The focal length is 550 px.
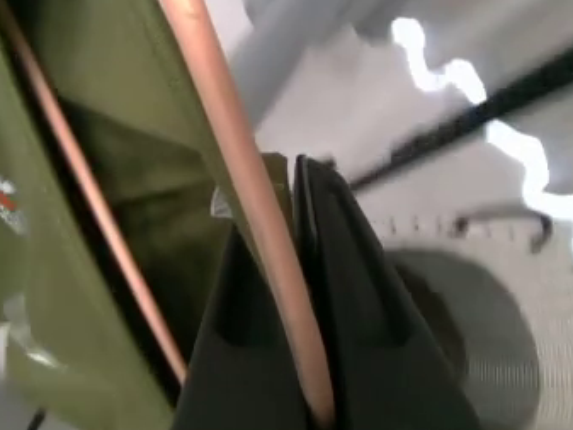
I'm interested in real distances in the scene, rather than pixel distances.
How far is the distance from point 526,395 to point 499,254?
0.257 m

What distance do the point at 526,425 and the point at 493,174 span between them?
2.190 ft

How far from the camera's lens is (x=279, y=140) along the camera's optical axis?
3.902 feet

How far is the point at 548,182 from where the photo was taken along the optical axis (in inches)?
55.80

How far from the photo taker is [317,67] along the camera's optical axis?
125.7 centimetres

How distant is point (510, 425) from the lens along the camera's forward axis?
915 mm

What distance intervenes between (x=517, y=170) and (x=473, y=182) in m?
0.141

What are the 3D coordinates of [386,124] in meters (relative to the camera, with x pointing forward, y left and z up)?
(1.293, -0.232, 0.212)

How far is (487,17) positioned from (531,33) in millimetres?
97

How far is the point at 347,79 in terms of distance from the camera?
1276mm

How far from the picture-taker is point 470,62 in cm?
132.4

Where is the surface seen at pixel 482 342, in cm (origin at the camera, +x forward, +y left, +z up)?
(104.5, -35.7, -23.3)

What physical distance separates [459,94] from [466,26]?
7.27 inches

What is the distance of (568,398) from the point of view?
0.893 m

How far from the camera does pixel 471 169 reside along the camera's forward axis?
1.372 meters

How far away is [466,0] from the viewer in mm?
1212

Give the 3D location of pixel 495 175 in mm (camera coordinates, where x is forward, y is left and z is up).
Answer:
(1384, -512, 98)

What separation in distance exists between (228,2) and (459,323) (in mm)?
836
